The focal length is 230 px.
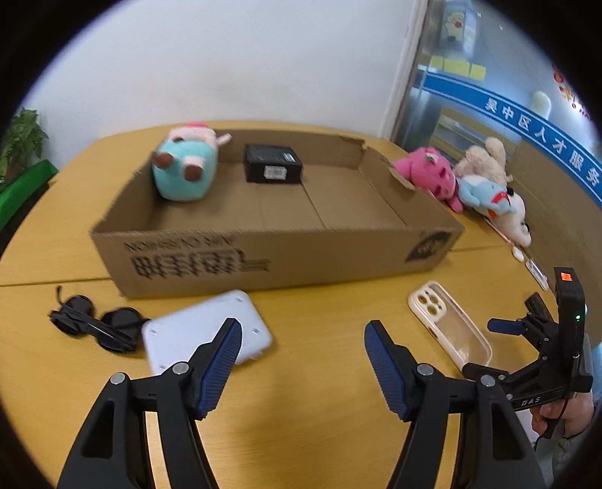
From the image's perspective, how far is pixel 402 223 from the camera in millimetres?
393

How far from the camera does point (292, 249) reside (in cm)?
20.5

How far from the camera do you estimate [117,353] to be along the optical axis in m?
0.16

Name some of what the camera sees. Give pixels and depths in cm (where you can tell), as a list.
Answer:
- black box (272, 163): 37.4 cm
- teal-and-pink plush (184, 165): 25.0 cm
- shallow cardboard box (263, 259): 20.6 cm
- clear phone case (447, 323)

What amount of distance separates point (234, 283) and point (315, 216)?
0.18m

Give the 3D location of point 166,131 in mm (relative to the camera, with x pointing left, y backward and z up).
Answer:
(467, -610, 449)

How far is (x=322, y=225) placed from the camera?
1.112 feet

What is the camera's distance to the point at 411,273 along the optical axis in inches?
12.25

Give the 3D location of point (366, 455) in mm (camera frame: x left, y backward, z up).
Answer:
(-55, -140, -165)

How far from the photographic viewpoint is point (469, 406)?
5.6 cm

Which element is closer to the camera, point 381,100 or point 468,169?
point 468,169

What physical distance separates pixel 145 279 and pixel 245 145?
35.4 centimetres

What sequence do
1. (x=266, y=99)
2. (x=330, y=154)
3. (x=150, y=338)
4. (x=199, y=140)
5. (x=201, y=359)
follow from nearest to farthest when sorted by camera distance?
(x=201, y=359), (x=150, y=338), (x=199, y=140), (x=330, y=154), (x=266, y=99)

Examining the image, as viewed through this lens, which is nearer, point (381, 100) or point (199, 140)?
point (199, 140)

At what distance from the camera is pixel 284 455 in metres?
0.14

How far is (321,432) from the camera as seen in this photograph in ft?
0.50

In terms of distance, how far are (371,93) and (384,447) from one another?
1.16m

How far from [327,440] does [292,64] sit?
1.04m
